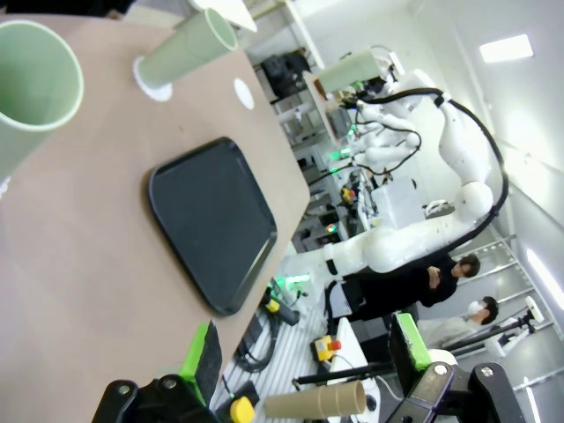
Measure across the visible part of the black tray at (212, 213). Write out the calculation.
Real size: about 26.5 cm
Edge pixels: (183, 155), (250, 289)
Size in pixels = sqrt((250 - 183)^2 + (289 - 155)^2) = 150 px
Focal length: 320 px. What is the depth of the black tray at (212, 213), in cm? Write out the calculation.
Depth = focal length * real size / size in pixels = 320 * 26.5 / 150 = 56.5 cm
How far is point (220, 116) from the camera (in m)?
0.705
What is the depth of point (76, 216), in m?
0.311
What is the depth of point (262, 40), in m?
3.574
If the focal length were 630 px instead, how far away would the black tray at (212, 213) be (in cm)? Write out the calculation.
Depth = focal length * real size / size in pixels = 630 * 26.5 / 150 = 111.3 cm
